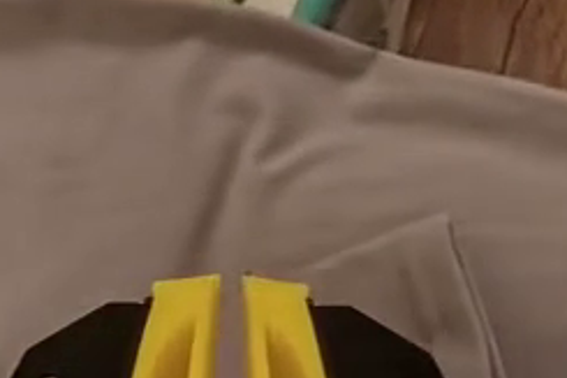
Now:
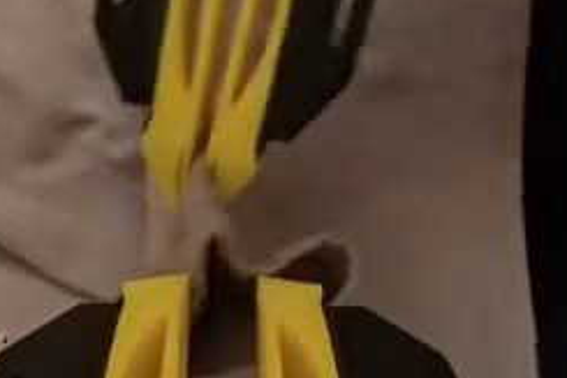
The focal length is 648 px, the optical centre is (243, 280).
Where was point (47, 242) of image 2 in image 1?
out of view
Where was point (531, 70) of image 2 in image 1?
out of view
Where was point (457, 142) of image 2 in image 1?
out of view
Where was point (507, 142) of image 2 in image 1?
out of view
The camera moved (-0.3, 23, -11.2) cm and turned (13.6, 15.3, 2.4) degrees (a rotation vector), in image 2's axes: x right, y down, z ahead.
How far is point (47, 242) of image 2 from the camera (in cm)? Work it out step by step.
Same point in image 1: out of view, so can't triangulate
Depth by eye ≈ 25.6 cm
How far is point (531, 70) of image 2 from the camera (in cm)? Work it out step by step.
Same point in image 1: out of view, so can't triangulate
Depth by eye ≈ 26.9 cm
